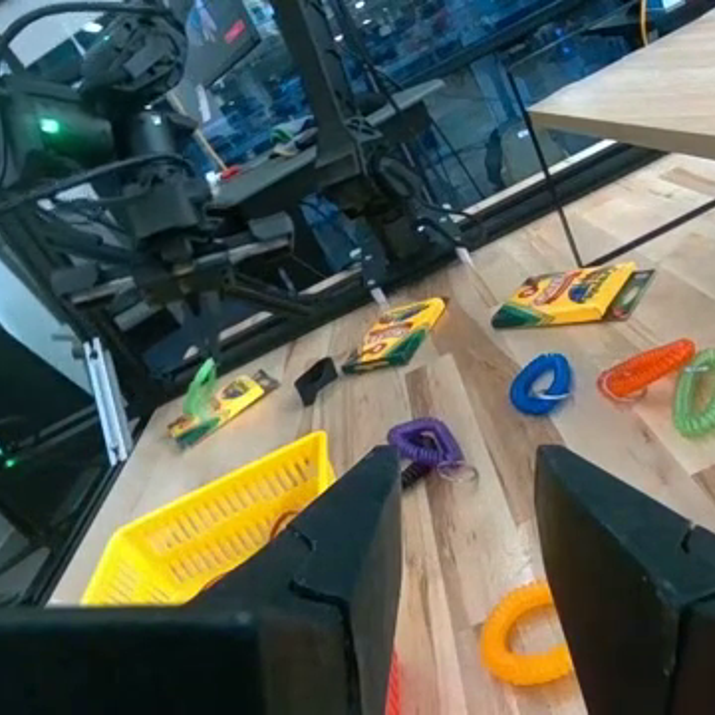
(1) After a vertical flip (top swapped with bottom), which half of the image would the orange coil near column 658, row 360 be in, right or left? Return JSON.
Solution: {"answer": "right"}
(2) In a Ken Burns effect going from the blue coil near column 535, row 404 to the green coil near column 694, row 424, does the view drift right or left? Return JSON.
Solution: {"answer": "right"}
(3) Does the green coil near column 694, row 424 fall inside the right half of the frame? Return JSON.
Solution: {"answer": "yes"}
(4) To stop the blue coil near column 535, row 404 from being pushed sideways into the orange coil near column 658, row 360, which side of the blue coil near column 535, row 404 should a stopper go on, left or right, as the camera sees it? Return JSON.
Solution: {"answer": "right"}
